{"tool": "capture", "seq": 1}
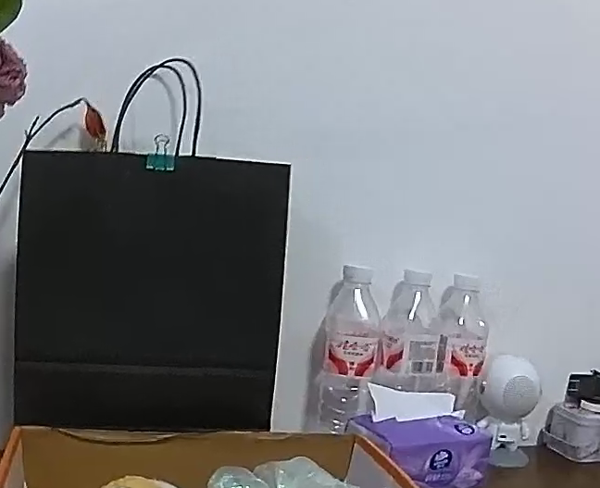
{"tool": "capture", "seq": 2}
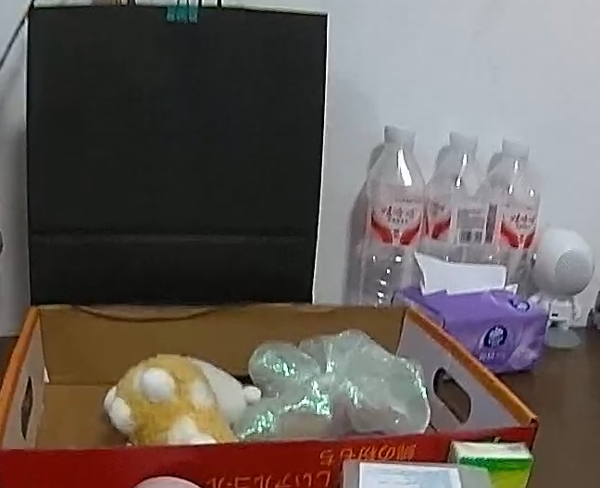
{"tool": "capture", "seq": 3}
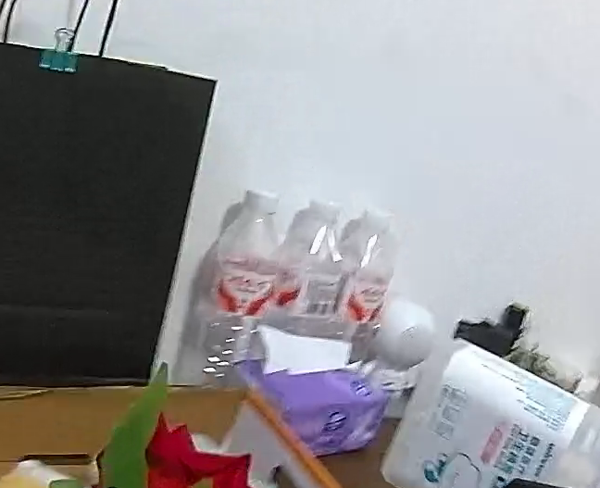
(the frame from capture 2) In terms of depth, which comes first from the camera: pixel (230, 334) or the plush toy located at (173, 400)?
the plush toy located at (173, 400)
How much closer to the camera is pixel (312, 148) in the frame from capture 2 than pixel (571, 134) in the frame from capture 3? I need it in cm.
32.5 centimetres
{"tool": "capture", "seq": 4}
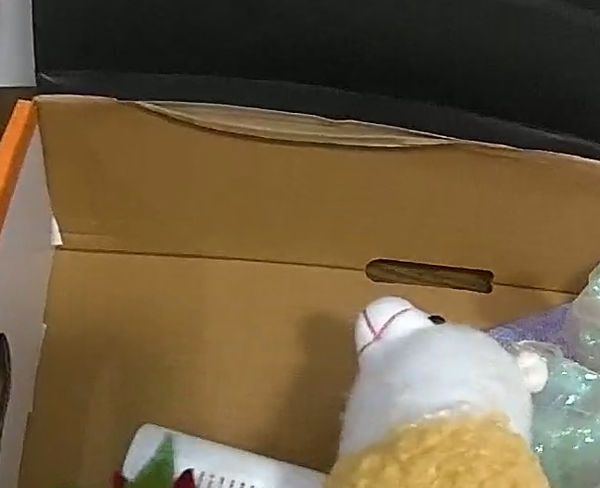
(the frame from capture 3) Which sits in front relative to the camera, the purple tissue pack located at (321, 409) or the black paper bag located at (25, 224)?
the black paper bag
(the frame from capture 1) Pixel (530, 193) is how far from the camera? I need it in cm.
approx. 89.4 centimetres
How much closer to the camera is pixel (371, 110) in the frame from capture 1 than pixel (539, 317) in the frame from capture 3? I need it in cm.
19.4 centimetres
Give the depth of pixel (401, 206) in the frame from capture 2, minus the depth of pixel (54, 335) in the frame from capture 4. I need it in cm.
48.7 centimetres
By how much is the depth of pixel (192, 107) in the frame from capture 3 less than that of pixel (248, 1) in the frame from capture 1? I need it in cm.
23.9 centimetres
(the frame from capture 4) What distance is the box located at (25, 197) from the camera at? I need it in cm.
approx. 20.8 centimetres
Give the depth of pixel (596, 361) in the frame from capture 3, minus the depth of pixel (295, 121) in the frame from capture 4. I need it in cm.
89.2 centimetres
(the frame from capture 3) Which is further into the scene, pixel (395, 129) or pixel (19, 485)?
pixel (395, 129)
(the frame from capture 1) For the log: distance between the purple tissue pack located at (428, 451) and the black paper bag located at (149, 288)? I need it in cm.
approx. 32.8 centimetres
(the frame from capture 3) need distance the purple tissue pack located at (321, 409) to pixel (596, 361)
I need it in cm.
approx. 71.0 centimetres
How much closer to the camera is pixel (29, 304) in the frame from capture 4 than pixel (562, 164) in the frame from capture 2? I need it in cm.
61.0 centimetres
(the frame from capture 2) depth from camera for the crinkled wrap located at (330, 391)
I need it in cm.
approx. 45.3 centimetres
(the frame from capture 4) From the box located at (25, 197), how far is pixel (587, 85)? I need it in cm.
approx. 22.9 centimetres
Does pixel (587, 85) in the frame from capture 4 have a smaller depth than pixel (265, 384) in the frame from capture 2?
yes
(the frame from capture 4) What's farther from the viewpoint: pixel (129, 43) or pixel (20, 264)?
pixel (129, 43)
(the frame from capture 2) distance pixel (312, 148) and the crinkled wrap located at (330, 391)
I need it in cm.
approx. 24.0 centimetres
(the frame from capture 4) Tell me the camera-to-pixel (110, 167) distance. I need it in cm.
approx. 24.3 centimetres
